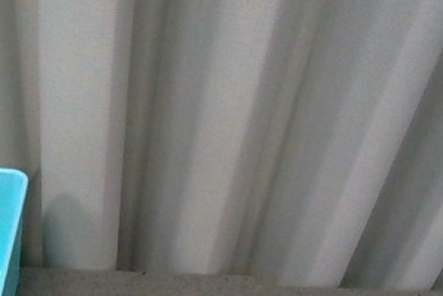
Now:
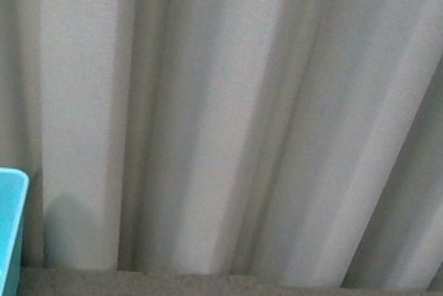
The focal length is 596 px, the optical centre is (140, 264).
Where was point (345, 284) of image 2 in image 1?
[344, 284]
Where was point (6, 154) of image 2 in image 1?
[5, 155]
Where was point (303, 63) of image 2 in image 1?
[301, 64]
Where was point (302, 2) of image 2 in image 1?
[299, 3]
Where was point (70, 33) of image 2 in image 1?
[69, 34]
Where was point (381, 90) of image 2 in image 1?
[378, 90]
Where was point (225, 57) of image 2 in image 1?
[224, 58]
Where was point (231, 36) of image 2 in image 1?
[230, 37]
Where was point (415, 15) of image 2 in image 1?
[412, 16]
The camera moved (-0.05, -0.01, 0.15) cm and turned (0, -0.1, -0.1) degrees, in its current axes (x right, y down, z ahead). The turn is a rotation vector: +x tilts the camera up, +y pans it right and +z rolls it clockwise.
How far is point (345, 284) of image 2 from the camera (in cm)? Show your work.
Same point in image 1: (344, 284)
Lens distortion: small
Corrected for the turn = (344, 284) rotated by (0, 0.1, 0.1) degrees = (345, 284)
Shift in x = 345 - 345 = 0 px, too small to triangulate
Depth: about 59.1 cm
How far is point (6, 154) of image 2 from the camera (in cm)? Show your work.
Same point in image 1: (5, 155)
Lens distortion: small
Corrected for the turn = (5, 155) rotated by (0, 0.1, 0.1) degrees = (6, 155)
Shift in y = 155 - 154 = 1 px, too small to triangulate
Depth: about 49.4 cm
